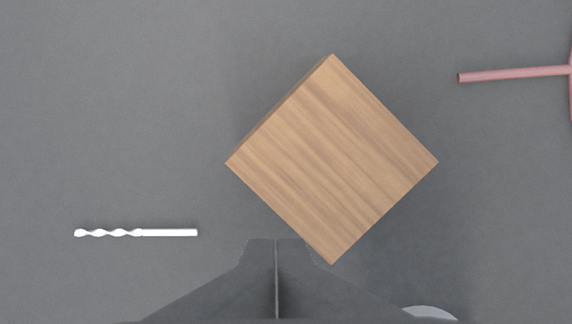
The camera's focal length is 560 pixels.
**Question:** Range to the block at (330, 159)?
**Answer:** 8.1 inches

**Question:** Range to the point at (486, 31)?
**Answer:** 10.0 inches

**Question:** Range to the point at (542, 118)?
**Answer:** 10.3 inches

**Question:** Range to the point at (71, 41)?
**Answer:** 10.0 inches

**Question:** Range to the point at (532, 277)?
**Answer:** 10.7 inches

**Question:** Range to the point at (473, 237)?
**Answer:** 10.6 inches

